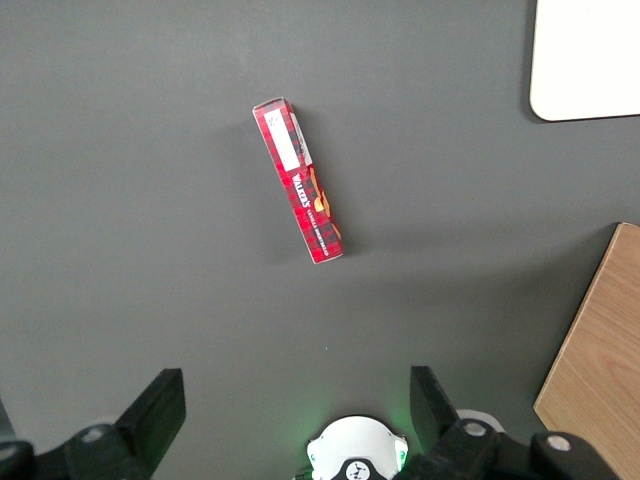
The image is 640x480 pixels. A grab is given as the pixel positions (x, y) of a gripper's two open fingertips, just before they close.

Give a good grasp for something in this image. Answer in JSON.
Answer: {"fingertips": [[281, 190], [325, 174]]}

